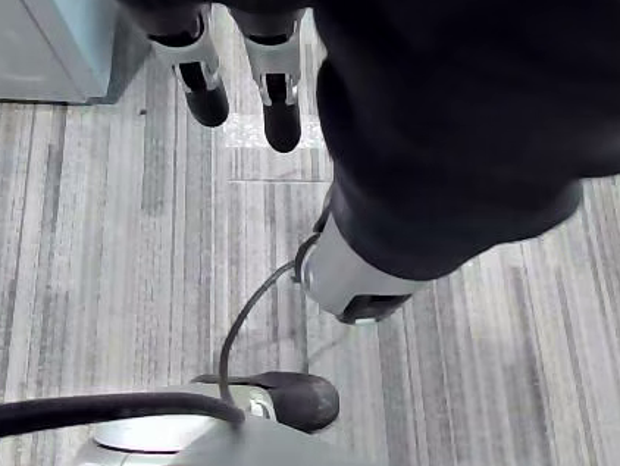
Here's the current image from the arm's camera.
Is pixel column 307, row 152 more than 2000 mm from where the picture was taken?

No

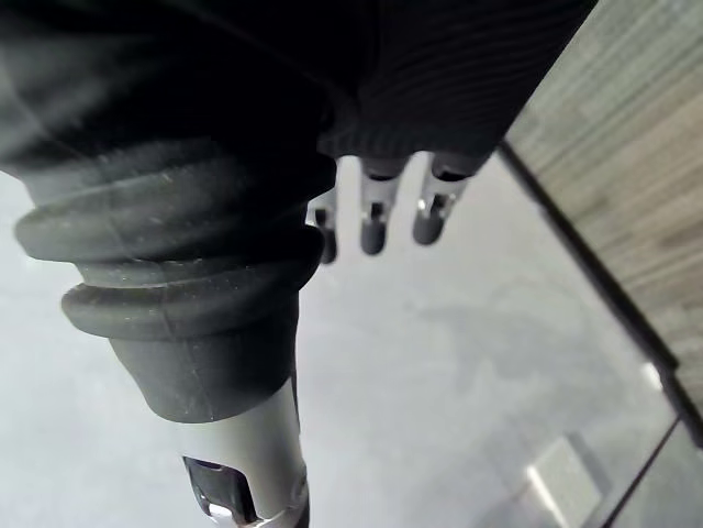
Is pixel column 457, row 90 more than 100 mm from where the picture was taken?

No

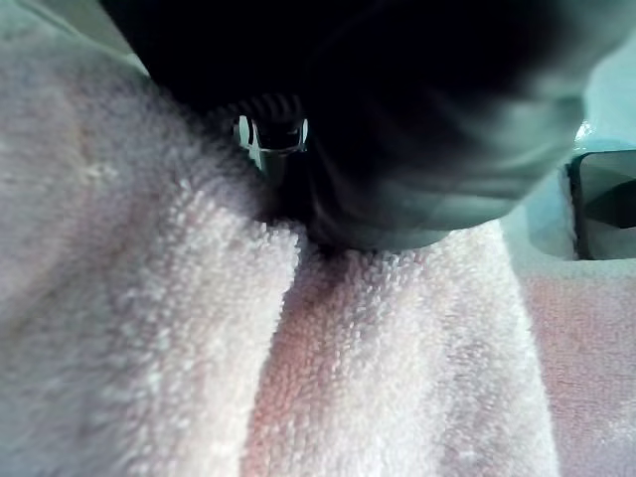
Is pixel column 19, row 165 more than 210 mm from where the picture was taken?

No

